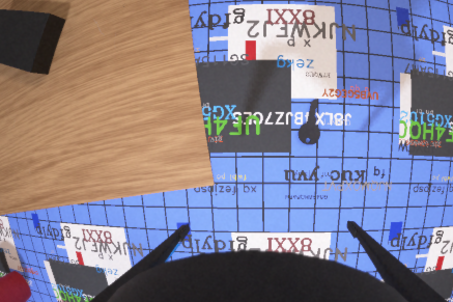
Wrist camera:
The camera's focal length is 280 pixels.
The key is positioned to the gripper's right.
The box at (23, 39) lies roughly 0.300 meters from the fingertips.
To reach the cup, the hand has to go left.
